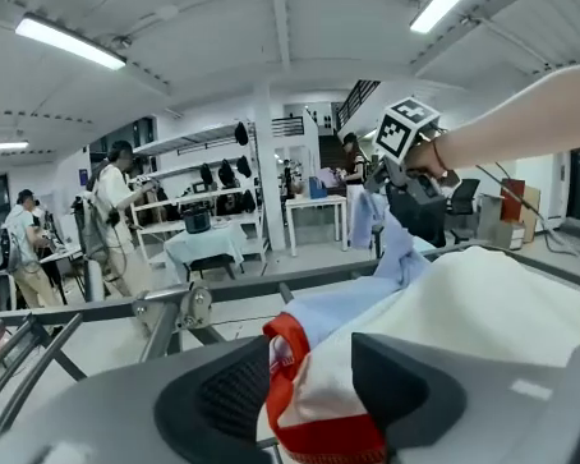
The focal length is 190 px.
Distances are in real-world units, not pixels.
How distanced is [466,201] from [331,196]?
230.5 cm

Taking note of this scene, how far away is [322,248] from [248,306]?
155.0 centimetres

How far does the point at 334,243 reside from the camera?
120.75 inches

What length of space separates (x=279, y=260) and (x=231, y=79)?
2864mm

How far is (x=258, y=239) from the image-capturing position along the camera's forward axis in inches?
102.68

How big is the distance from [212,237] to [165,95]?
2.706 metres

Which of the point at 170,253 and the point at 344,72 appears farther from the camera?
the point at 344,72

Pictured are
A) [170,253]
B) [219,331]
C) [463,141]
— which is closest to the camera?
[463,141]

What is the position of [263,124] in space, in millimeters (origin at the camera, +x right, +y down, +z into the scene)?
(-419, -1623, 2736)

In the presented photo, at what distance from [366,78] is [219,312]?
12.152 feet

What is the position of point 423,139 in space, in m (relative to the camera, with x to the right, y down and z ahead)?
(0.208, -0.151, 0.249)

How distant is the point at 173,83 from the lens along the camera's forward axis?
98.58 inches

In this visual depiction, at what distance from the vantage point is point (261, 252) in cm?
262.7

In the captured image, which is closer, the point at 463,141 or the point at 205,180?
the point at 463,141

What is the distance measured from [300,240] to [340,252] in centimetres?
79.9

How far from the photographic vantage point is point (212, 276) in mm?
2357

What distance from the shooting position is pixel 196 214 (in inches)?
72.41

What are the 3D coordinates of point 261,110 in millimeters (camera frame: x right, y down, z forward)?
(-464, -1838, 2681)

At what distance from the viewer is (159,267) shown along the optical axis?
2.970 meters

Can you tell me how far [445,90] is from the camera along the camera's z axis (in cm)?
279.3

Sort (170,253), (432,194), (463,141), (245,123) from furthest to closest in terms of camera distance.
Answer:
(245,123)
(170,253)
(432,194)
(463,141)

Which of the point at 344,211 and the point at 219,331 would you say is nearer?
the point at 219,331

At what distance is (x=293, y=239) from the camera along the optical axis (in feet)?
8.674
